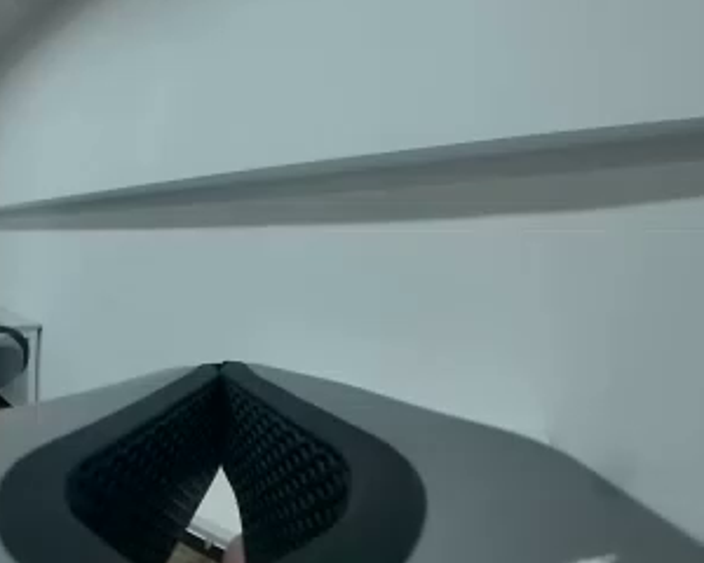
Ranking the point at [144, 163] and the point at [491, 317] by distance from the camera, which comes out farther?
My answer is the point at [144, 163].

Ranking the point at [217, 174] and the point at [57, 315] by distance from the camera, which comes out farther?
My answer is the point at [57, 315].

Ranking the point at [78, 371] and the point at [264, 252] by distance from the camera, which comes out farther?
My answer is the point at [78, 371].

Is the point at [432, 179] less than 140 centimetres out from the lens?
Yes

